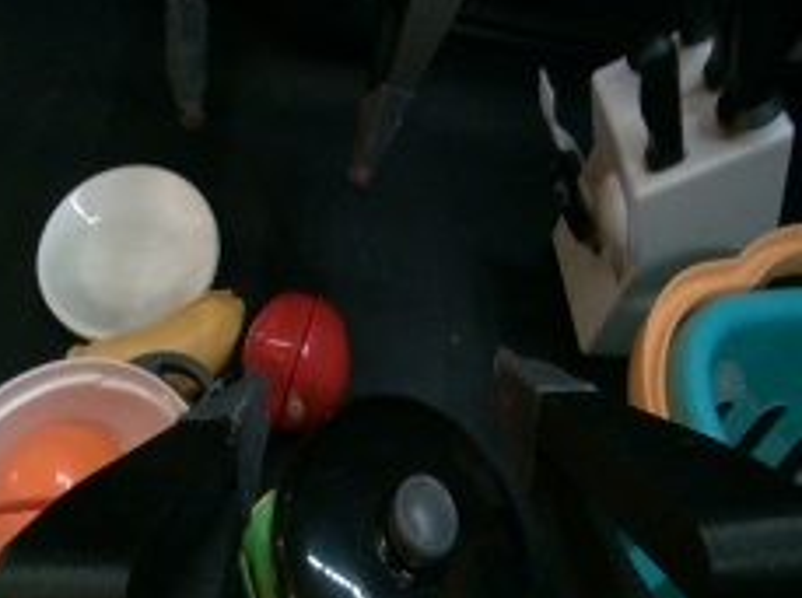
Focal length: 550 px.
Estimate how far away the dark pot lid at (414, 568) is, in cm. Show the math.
Physical span ≈ 10.3 cm
Opposite edges: (278, 568), (527, 568)
Span in the image = 527 - 278 = 249 px
Distance = focal length × physical span / span in the image = 550 × 10.3 / 249 = 22.8 cm
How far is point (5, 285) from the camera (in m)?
0.307
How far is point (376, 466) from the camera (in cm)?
23.1
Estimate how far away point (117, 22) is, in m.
0.431
